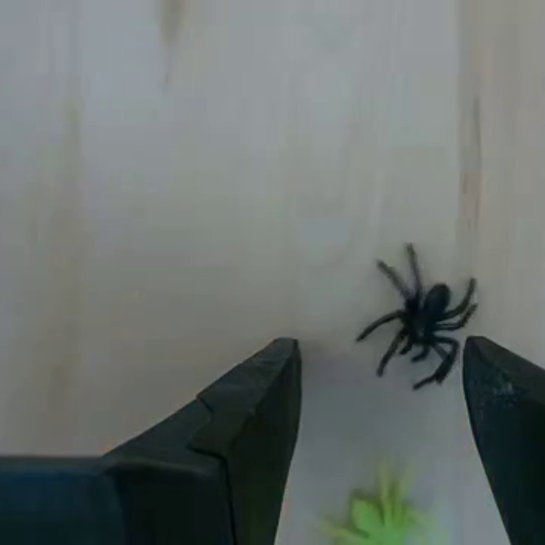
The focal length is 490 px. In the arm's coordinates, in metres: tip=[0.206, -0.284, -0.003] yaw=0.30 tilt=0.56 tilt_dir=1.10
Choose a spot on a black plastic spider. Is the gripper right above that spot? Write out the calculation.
Black plastic spider: at (424, 312)
Spot straight below the gripper: (358, 355)
Gap right in the picture ≈ 0.019 m
Gap up in the picture ≈ 0.011 m
Picture right, in the arm's axes = (cos(yaw), sin(yaw)) = (cos(0.30), sin(0.30)) = (0.955, 0.296)
Picture up, in the arm's axes = (-sin(yaw), cos(yaw)) = (-0.296, 0.955)
Move = gap right · picture right + gap up · picture up = 0.019 · (0.955, 0.296) + 0.011 · (-0.296, 0.955) = (0.015, 0.016) m
Target = tip + move = (0.206, -0.284) + (0.015, 0.016) = (0.221, -0.268) m
Length of the move = √(0.015² + 0.016²) = 0.022 m
Lined up (within 0.02 m)? 0.022 ≥ 0.02, so no
